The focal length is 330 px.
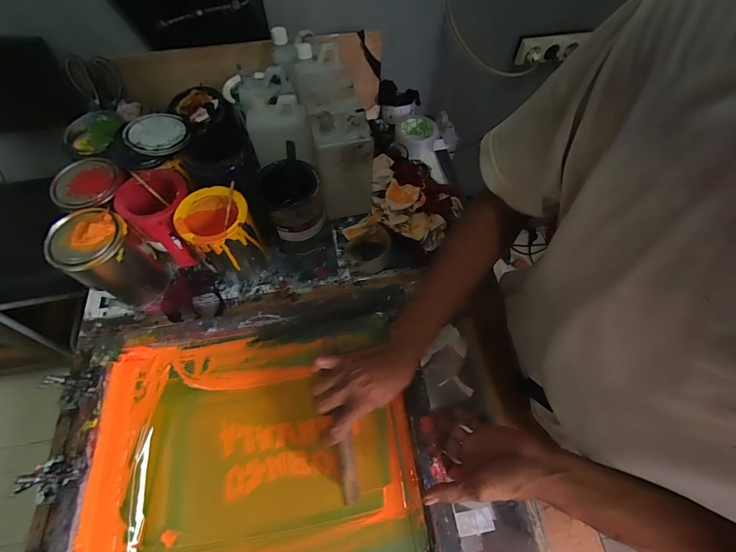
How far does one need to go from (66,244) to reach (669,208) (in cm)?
67.6

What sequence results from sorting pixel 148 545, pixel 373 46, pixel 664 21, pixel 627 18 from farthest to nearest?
pixel 373 46, pixel 148 545, pixel 627 18, pixel 664 21

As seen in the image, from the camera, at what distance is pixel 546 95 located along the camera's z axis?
30.0cm

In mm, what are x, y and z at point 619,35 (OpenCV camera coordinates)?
(167, -160, 223)

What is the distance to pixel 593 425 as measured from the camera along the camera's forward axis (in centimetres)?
33.1

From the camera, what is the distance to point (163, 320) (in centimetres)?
57.9

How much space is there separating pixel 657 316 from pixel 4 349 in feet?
5.304

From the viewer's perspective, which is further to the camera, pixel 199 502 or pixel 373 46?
pixel 373 46

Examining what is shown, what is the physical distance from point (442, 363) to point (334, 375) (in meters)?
0.223

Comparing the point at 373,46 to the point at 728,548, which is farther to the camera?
the point at 373,46

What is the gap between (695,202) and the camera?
19.5cm

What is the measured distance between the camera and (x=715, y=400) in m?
0.206

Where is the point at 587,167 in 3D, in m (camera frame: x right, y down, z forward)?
(0.176, -0.088, 0.269)

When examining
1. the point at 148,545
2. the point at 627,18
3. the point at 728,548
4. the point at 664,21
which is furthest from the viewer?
the point at 148,545

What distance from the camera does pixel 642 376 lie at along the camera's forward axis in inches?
10.13

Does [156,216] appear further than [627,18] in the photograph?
Yes

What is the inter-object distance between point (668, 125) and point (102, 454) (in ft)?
2.295

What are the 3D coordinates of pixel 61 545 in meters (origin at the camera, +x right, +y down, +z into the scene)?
(-0.377, 0.331, 0.412)

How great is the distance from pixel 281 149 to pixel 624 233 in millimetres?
494

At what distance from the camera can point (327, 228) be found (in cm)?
67.9

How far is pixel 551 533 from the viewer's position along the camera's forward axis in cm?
44.9

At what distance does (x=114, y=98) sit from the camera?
649 mm

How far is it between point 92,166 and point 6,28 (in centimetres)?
74.3
